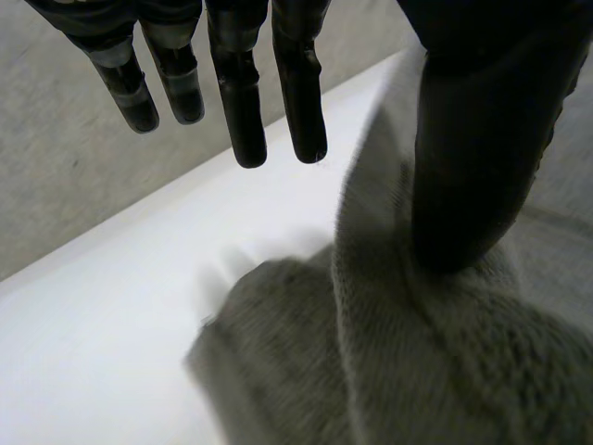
Distance of the surface at (86, 398) from the lens? Answer in centimetres. Number only.
28.0

What depth does the camera see the surface at (135, 262) at? Answer in centimetres. Number only.
42.5

Camera-wise, the surface at (121, 116) or the surface at (225, 204), which is closer?
surface at (225, 204)

Let me know whether the surface at (125, 294) is farther from the camera than 60cm. (Y/N)
N

Checking: how far is the surface at (225, 204) from the surface at (135, 262)? Answer in centimetres. Number only.
12.5

Relative to the camera, is the surface at (142, 291) nearer than the surface at (84, 239)? (Y/N)
Y

